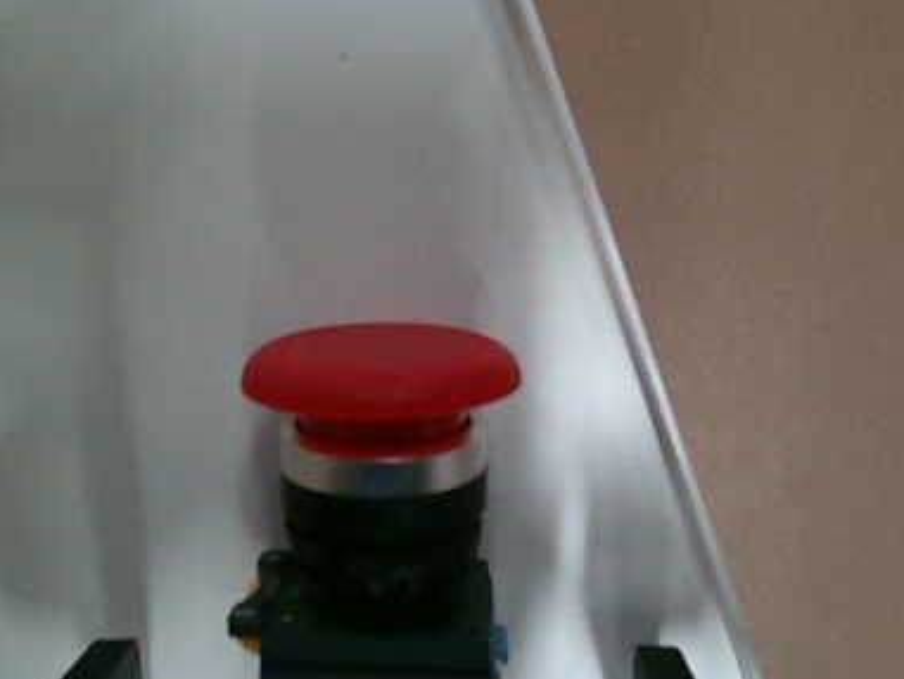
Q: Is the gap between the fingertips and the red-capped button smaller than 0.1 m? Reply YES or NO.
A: YES
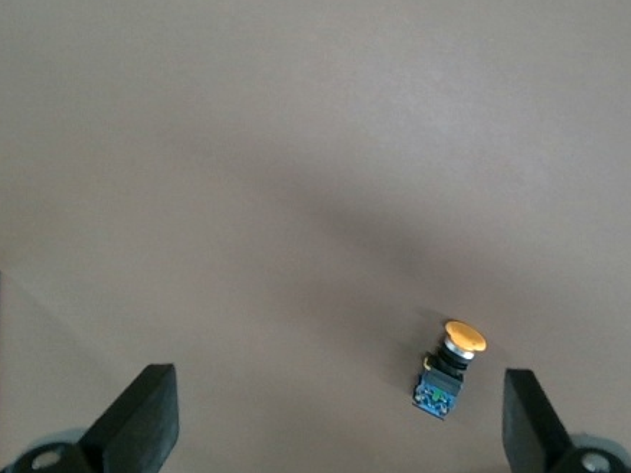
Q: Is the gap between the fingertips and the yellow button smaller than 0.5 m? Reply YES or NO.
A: YES
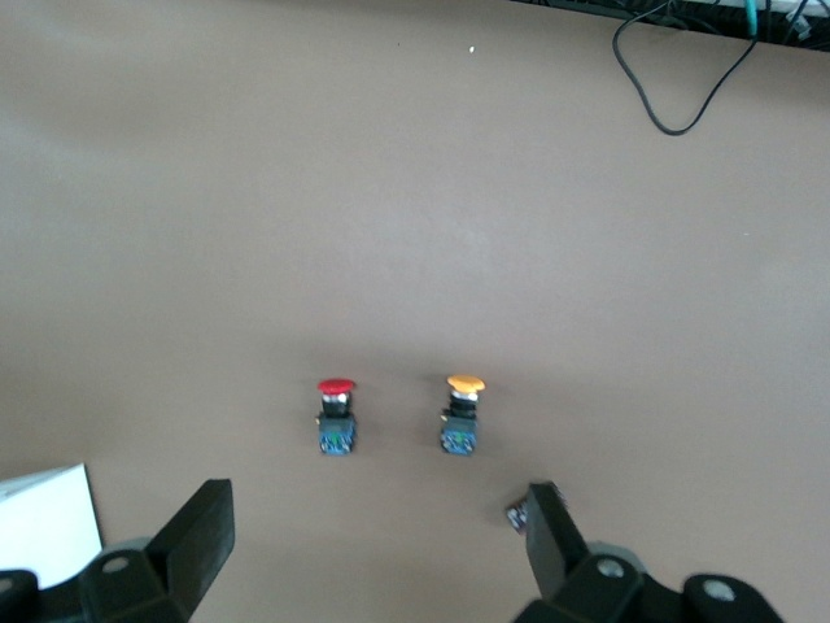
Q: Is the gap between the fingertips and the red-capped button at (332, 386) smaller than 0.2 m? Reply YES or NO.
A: NO
